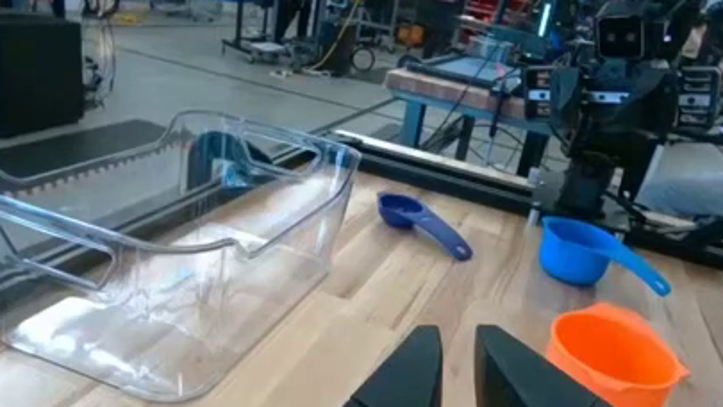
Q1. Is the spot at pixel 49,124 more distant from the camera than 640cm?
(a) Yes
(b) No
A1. (b) No

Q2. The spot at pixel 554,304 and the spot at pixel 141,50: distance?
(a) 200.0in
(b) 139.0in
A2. (a) 200.0in

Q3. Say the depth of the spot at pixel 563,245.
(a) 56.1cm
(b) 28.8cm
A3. (a) 56.1cm

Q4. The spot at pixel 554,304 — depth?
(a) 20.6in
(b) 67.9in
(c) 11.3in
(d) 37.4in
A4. (a) 20.6in

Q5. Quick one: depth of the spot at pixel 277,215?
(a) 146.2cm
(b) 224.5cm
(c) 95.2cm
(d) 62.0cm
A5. (d) 62.0cm

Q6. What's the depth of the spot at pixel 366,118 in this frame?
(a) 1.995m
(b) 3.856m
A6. (b) 3.856m

